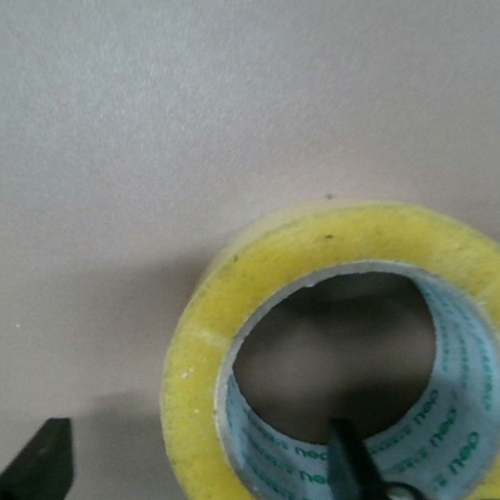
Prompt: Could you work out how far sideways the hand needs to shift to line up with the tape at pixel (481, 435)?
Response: right 0.083 m

